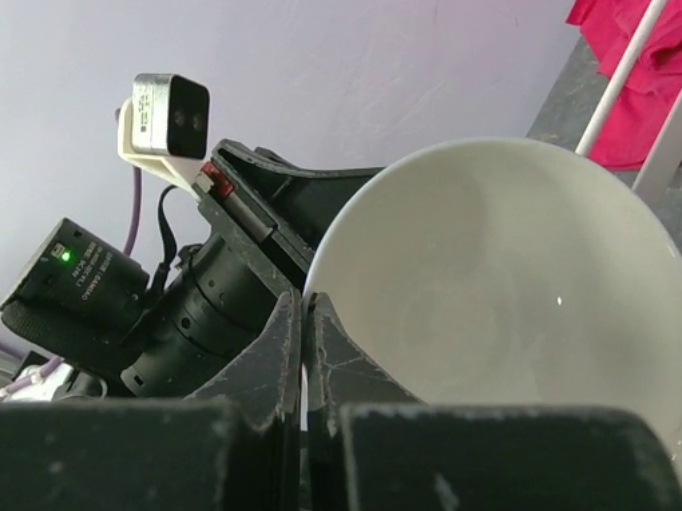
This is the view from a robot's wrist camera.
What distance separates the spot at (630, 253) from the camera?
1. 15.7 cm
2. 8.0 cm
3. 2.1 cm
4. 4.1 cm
1

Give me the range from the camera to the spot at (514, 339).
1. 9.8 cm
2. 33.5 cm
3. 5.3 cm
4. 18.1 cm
4

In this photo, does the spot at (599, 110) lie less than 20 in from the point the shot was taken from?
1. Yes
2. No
1

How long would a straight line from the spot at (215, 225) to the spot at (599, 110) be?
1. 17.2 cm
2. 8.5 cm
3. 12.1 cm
1

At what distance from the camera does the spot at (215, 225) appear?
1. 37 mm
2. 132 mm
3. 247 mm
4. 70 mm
3

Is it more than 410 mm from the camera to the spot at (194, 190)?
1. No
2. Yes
1

